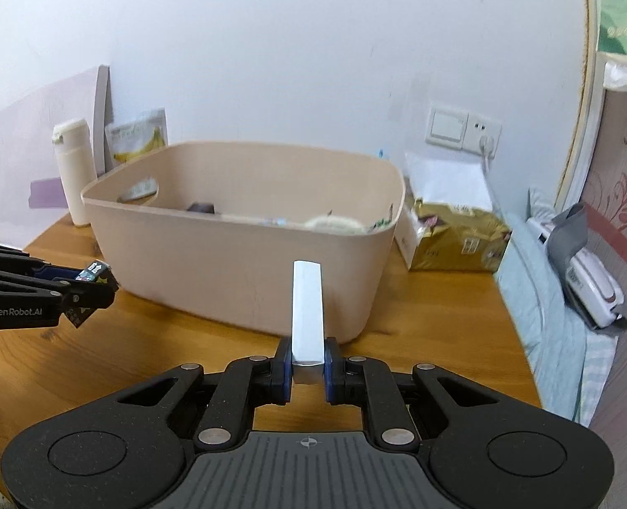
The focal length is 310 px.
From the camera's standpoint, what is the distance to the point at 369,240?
7.30 inches

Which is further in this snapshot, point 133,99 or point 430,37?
point 133,99

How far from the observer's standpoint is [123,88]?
0.599m

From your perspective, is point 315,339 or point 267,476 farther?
point 315,339

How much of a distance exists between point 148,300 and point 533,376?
39.4 cm

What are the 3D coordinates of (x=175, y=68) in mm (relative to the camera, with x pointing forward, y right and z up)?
(573, -315, 437)

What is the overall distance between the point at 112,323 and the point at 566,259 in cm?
61.2

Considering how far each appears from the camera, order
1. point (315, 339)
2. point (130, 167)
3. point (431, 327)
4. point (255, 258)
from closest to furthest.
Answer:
point (315, 339)
point (255, 258)
point (431, 327)
point (130, 167)

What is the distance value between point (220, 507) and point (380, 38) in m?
0.689

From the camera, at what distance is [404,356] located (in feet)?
0.823

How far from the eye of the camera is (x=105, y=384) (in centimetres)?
20.0

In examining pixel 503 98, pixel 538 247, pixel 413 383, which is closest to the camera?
pixel 413 383

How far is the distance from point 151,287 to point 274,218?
192mm

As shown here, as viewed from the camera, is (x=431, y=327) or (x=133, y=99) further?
(x=133, y=99)

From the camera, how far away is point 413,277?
0.347m

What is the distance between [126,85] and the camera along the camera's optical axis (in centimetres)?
59.5

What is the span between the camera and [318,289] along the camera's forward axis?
135mm

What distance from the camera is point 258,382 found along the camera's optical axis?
0.288 ft

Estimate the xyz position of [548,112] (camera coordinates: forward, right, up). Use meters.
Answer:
(0.511, 0.544, 0.340)

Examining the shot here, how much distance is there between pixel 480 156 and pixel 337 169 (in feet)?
1.466

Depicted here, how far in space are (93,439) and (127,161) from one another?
557 mm

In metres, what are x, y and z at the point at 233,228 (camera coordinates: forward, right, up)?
(0.190, -0.050, 0.017)

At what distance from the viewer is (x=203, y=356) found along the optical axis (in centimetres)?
23.8
